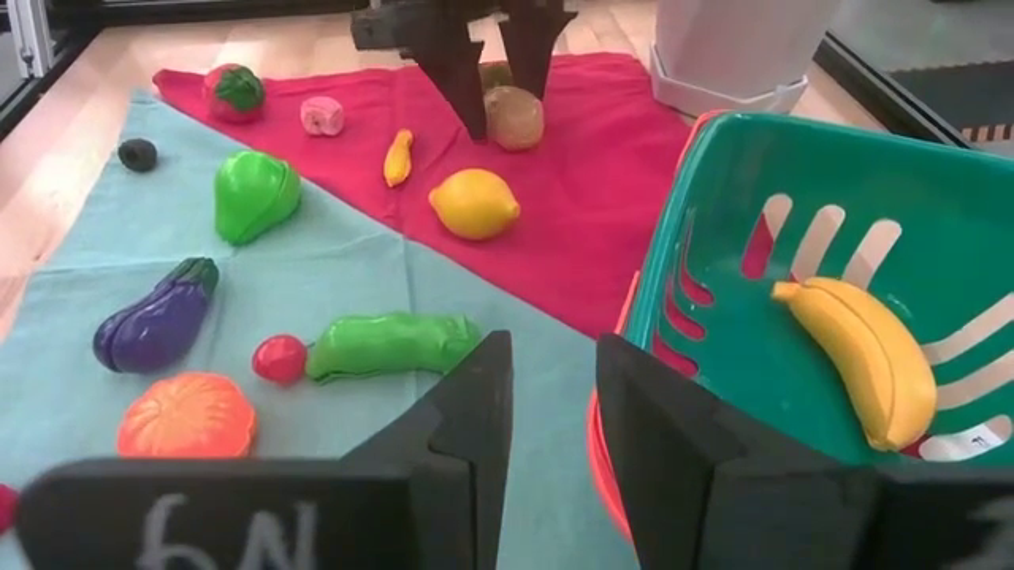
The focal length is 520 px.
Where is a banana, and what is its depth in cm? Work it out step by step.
Pixel: (857, 357)
Opposite edges: (817, 277), (921, 436)
Span in pixels = √((921 - 817)² + (436 - 277)²) = 190 px
Actual span ≈ 8.8 cm
Depth = focal length × actual span / span in pixels = 520 × 8.8 / 190 = 24.1 cm
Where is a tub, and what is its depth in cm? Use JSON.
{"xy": [715, 238], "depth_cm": 30.2}
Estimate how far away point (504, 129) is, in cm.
38.1
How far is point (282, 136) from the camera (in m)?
0.41
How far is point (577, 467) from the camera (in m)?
0.23
